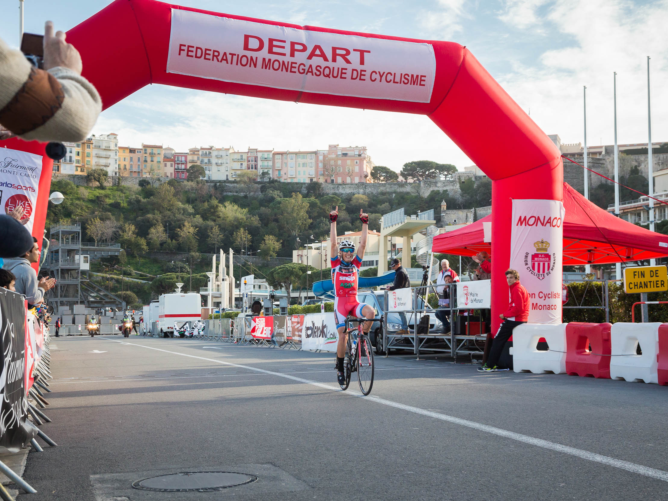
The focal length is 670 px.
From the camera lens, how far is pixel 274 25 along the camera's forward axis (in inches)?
446

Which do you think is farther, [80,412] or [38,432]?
[80,412]

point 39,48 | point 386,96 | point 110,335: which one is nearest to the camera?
point 39,48

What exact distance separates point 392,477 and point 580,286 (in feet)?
45.7

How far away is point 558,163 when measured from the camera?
1331 cm

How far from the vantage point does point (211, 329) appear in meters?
46.1

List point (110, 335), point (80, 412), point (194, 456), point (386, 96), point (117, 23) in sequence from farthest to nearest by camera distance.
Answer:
point (110, 335) → point (386, 96) → point (117, 23) → point (80, 412) → point (194, 456)

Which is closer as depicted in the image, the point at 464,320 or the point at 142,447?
the point at 142,447

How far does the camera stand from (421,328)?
57.0 ft

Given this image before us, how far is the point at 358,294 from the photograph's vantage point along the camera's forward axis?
65.4 ft

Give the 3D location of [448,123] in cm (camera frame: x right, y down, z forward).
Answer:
(216, -240, 1276)

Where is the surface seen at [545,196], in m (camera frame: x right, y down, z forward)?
(4.05, -1.04, 12.98)

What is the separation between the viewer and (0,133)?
80.1 inches

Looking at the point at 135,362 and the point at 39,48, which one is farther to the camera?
the point at 135,362

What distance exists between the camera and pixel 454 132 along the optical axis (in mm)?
12889

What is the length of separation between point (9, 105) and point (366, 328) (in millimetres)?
7184

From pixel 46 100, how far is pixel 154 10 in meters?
9.46

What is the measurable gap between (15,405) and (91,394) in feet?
16.6

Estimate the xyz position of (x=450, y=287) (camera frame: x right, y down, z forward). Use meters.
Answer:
(2.64, 0.83, 15.26)

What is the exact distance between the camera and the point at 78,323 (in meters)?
78.9

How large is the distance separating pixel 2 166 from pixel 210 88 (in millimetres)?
3527

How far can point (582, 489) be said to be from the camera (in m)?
3.73

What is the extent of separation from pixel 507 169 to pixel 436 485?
9.93m
